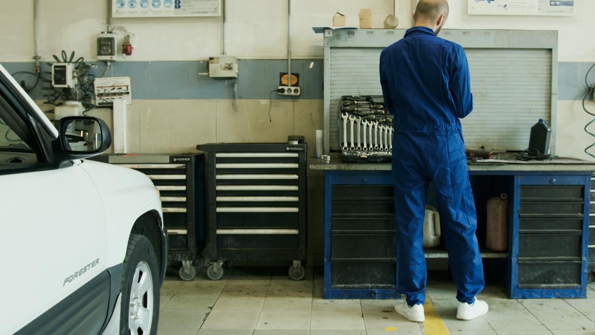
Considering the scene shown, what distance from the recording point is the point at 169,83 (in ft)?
11.7

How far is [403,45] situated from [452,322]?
4.79 feet

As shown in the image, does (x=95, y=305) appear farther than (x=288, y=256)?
No

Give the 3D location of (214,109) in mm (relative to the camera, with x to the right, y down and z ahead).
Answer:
(-604, -424, 3551)

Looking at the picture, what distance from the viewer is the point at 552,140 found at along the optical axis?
3283mm

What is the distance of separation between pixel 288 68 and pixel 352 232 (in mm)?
1341

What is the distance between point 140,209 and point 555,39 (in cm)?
295

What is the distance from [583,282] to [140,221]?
2.49 m

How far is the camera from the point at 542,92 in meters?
3.33

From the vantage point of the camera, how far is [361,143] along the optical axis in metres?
3.29

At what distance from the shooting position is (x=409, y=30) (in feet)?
8.35

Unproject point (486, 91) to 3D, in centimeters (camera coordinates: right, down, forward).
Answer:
(132, -53, 335)

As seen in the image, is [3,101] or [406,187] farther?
[406,187]

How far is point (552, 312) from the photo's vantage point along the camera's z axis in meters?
2.62

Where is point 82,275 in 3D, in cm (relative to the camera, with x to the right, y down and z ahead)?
(-58, 29, 135)

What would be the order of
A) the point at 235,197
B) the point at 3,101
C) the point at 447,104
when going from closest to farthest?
the point at 3,101 < the point at 447,104 < the point at 235,197

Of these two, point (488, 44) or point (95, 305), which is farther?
point (488, 44)

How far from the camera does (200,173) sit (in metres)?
3.41

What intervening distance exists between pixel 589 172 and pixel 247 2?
2.50 m

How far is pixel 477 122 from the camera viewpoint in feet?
11.0

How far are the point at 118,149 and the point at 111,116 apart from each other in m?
0.26

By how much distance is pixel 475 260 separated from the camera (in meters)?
2.51

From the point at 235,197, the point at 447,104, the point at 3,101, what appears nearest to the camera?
the point at 3,101
